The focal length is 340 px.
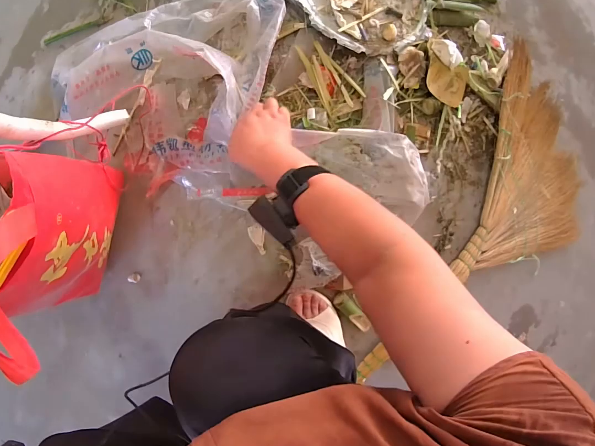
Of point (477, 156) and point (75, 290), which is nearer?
point (75, 290)

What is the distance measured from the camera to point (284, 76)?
59.4cm

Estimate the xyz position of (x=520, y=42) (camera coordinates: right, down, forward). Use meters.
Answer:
(0.524, -0.383, 0.563)

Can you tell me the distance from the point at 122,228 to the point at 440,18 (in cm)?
82.5

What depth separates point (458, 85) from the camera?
0.600m

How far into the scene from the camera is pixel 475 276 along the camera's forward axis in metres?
0.671

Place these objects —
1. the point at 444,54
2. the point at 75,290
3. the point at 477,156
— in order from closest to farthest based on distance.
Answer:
the point at 75,290
the point at 444,54
the point at 477,156

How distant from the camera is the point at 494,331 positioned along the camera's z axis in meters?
0.208

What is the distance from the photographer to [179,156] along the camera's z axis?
601 mm

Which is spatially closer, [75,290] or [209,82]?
[75,290]

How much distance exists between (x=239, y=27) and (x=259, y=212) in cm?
44.2

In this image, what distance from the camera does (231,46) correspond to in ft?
1.995

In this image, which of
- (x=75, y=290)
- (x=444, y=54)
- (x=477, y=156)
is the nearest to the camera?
(x=75, y=290)

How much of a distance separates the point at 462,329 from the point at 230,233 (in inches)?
20.27

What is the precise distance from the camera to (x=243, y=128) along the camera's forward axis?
1.511 feet

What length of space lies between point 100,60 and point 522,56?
0.903m

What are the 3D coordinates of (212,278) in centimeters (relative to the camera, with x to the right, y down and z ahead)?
(-17.0, 11.6, 67.0)

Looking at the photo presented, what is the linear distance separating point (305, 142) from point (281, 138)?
106mm

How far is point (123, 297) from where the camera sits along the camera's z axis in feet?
2.144

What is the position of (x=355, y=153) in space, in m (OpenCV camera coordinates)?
(0.106, -0.123, 0.598)

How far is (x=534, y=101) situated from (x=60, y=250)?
95.1 centimetres

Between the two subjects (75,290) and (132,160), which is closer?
(75,290)

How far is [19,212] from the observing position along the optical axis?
0.711 feet
